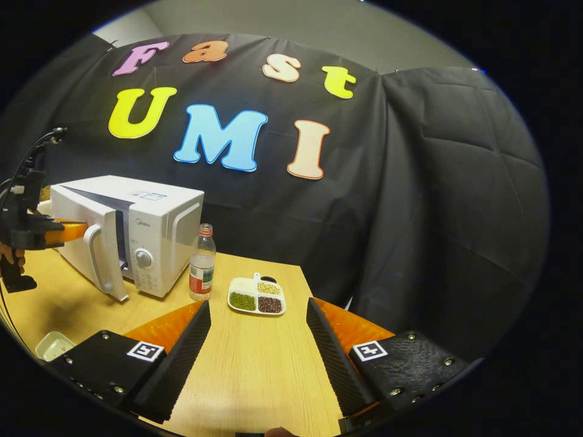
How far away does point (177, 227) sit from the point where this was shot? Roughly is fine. Its depth is about 0.39m.
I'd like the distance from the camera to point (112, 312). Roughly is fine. The camera is 0.23m from point (112, 312).
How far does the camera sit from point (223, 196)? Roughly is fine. That's 0.73m.
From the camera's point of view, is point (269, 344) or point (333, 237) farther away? Point (333, 237) is farther.
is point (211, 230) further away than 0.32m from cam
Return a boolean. true
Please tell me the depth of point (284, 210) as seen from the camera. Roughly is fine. That's 0.79m.
